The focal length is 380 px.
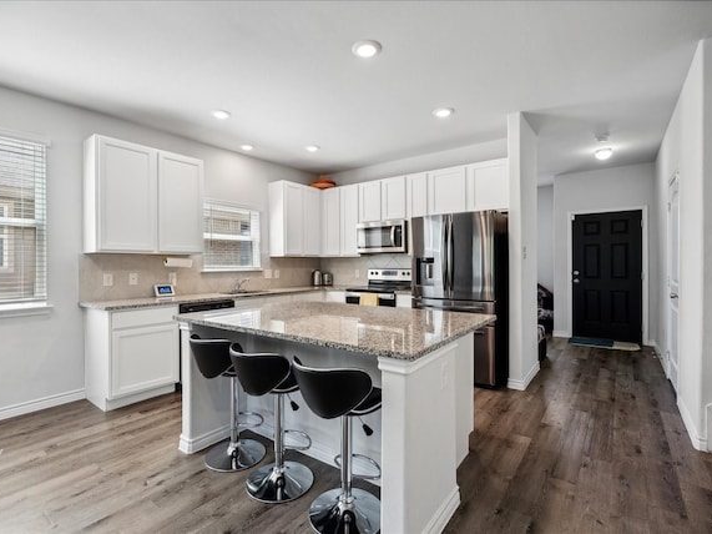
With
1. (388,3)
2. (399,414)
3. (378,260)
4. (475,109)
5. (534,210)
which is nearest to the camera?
(399,414)

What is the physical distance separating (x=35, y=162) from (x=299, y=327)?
295 centimetres

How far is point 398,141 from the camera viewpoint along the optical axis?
4.52 metres

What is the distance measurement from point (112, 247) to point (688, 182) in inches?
183

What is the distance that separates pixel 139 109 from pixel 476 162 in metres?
3.58

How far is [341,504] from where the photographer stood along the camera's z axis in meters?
1.85

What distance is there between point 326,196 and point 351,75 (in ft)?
9.31

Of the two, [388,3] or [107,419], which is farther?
[107,419]

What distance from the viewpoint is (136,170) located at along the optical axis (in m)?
3.49

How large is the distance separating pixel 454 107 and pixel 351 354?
2592 millimetres

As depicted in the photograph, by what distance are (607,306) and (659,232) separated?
1.33m

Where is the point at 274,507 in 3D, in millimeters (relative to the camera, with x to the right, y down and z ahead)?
(-419, 1235, 1938)

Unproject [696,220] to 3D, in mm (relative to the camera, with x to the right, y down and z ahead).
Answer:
(2311, -319, 2684)

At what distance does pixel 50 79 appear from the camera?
2827mm

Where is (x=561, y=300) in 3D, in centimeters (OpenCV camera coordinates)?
(336, 54, 636)

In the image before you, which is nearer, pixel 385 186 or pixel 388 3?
pixel 388 3

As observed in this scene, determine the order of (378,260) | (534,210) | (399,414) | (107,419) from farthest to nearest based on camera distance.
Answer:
(378,260)
(534,210)
(107,419)
(399,414)

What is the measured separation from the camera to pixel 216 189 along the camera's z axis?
15.0ft

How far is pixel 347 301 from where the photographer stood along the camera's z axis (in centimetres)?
503

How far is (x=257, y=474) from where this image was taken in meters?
2.18

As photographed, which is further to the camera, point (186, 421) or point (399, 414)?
point (186, 421)

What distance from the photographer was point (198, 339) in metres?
2.30

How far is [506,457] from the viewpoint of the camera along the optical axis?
2.48 meters
